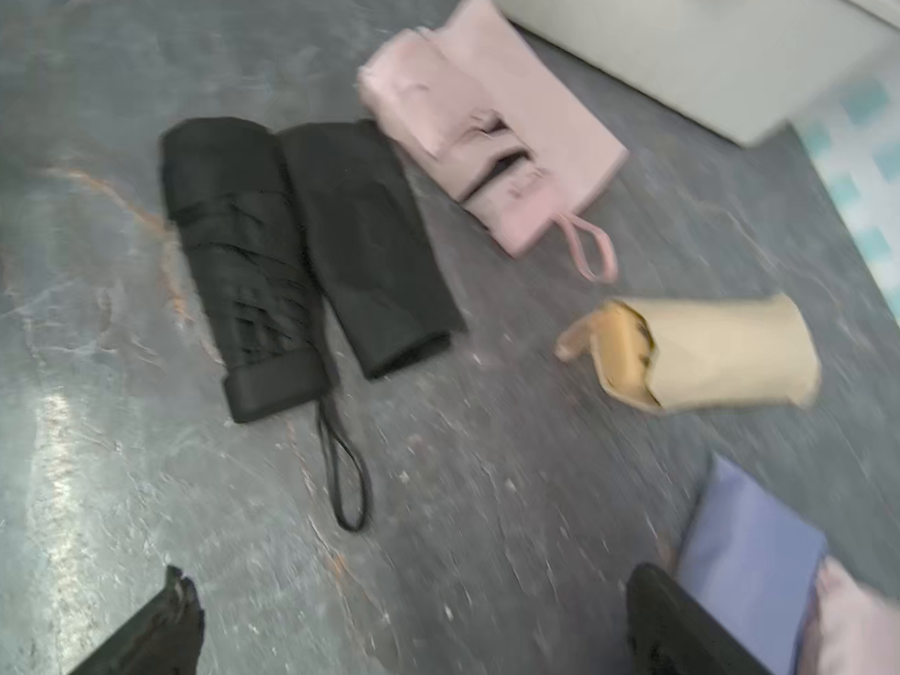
Input: Check whether the width of the beige umbrella at (710, 355) is under 4.2 inches.
Output: yes
Input: What size is the beige umbrella at (710, 355) along its longest edge?
Output: 7.5 inches
Input: Which sits in front relative to the camera, the black umbrella at (245, 258) or the beige umbrella at (710, 355)?
Output: the black umbrella
